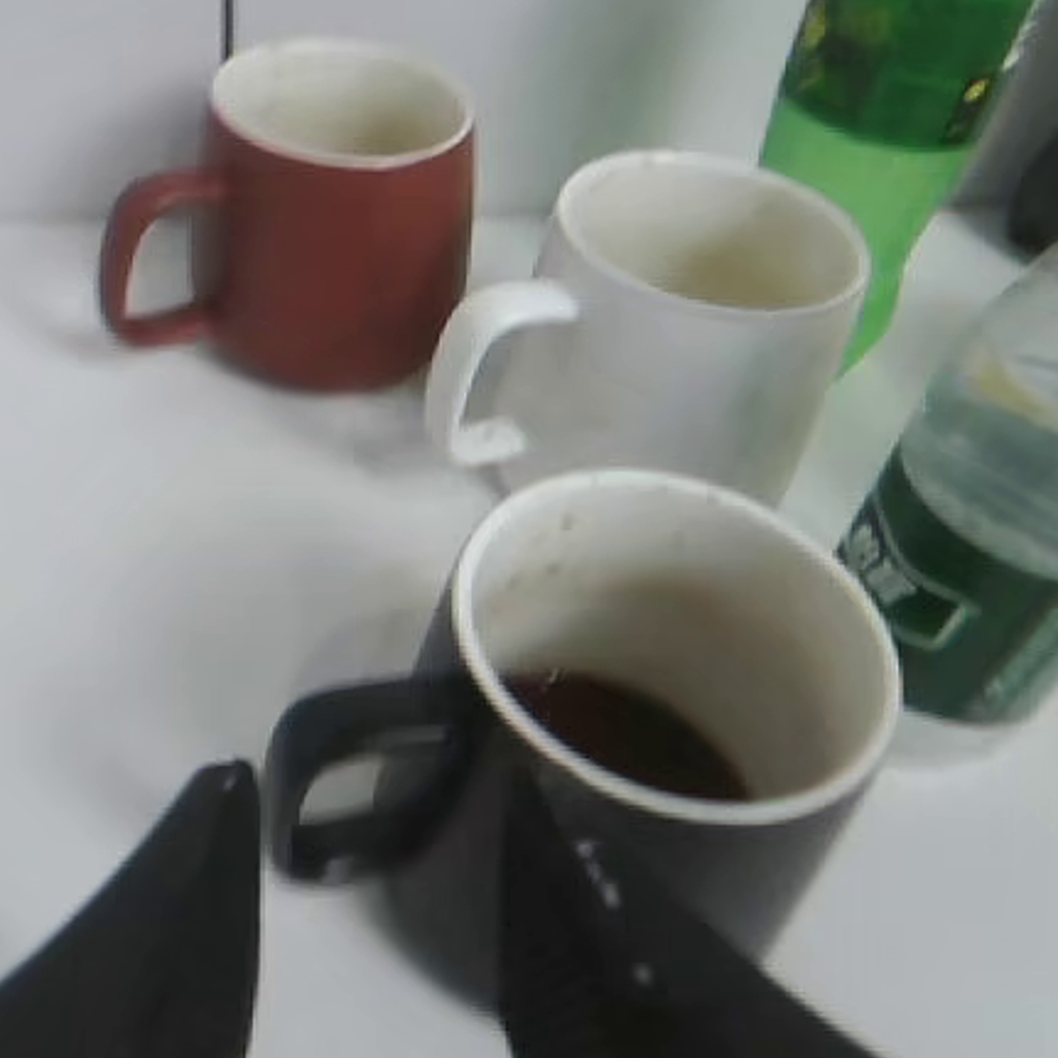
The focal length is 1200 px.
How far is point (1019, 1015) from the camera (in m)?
0.26
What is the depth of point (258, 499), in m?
0.35
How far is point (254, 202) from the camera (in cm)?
34.2
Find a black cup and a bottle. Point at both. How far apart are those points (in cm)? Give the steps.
Black cup: pixel (656, 583), depth ≈ 26.2 cm
Bottle: pixel (897, 65), depth ≈ 33.2 cm
Gap in the image plane ≈ 16.1 cm
Depth gap = 33.2 - 26.2 = 7.0 cm
Distance = sqrt(gap in the image plane^2 + depth gap^2) = sqrt(16.1^2 + 7.0^2) = 17.6 cm
